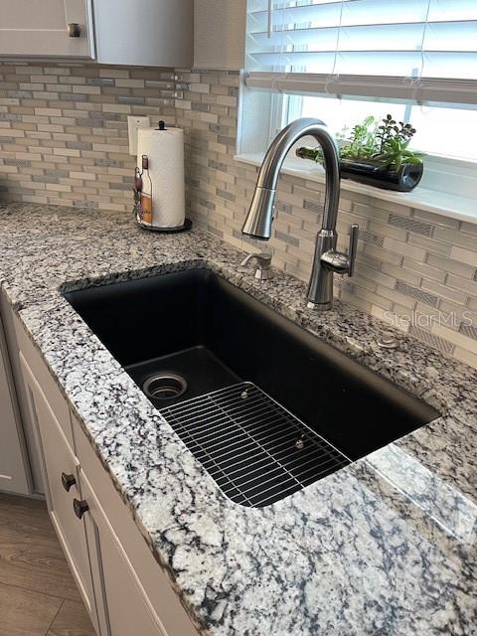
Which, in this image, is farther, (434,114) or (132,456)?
(434,114)

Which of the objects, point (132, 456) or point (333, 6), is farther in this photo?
point (333, 6)

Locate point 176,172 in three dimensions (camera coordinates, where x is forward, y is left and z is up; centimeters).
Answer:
(147, 18, 43)

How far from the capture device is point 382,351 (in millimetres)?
935

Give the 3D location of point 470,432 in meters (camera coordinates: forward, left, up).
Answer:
(0.74, -0.35, -0.17)

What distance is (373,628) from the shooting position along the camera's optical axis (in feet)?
1.54

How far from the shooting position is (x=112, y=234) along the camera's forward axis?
4.94 feet

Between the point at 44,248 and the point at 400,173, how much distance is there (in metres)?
0.94

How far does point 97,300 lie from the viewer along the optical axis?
3.96 ft

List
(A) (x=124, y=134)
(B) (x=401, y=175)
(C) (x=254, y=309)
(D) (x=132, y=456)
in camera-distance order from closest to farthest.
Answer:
(D) (x=132, y=456) < (B) (x=401, y=175) < (C) (x=254, y=309) < (A) (x=124, y=134)

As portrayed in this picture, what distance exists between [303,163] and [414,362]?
61cm

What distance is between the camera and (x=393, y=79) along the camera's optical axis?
928mm

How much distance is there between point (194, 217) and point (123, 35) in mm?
550

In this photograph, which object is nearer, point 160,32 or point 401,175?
point 401,175

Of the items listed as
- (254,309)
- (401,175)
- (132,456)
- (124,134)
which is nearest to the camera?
(132,456)

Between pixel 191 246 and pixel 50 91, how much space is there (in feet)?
2.43

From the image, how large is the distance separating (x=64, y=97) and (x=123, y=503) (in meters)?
1.42

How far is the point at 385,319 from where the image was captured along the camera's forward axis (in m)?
1.04

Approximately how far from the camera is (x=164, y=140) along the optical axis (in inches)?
55.2

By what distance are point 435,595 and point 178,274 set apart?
3.20 feet

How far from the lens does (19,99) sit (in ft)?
5.38

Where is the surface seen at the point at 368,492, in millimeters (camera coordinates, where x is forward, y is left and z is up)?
(630, -165, -222)

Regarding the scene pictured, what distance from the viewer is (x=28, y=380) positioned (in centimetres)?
123
